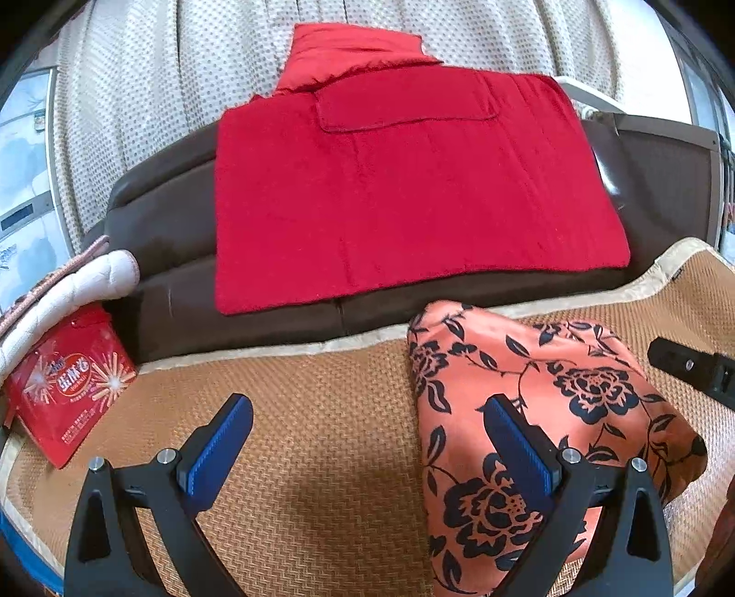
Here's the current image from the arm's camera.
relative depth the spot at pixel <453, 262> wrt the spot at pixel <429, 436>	27.1 centimetres
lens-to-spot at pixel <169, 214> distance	52.1 centimetres
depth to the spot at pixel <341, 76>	46.9 centimetres
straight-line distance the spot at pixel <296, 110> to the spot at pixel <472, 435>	65.0 centimetres
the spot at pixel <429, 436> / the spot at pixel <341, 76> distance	70.4 centimetres
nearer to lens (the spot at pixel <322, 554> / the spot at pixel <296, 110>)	the spot at pixel <322, 554>
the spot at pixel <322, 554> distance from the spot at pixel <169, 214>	71.3 centimetres
